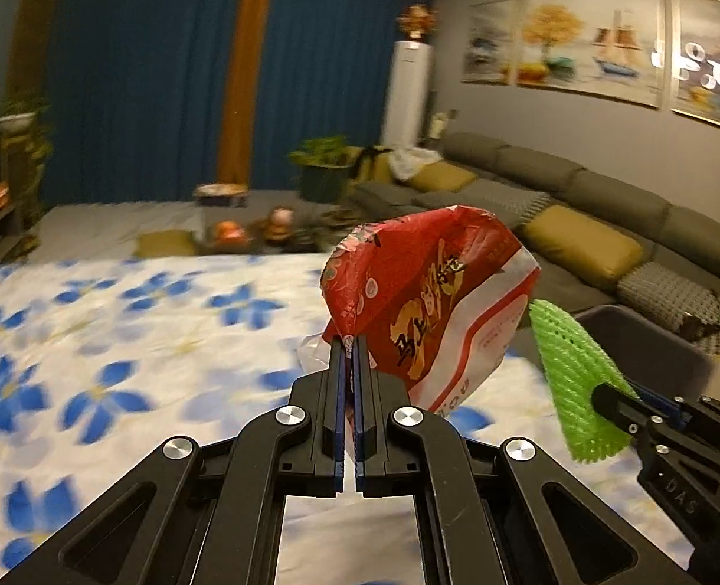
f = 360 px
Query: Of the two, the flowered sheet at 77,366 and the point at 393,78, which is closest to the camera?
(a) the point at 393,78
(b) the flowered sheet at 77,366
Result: b
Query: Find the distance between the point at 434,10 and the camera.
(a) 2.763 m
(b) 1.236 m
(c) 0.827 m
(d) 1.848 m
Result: a
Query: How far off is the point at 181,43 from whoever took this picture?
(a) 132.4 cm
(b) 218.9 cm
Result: b
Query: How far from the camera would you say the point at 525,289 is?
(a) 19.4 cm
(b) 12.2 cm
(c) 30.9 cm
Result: a
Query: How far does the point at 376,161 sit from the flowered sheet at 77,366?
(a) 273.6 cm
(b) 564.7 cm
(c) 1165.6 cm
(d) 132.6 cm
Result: a
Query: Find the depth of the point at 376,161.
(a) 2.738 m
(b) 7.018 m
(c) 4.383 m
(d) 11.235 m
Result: a
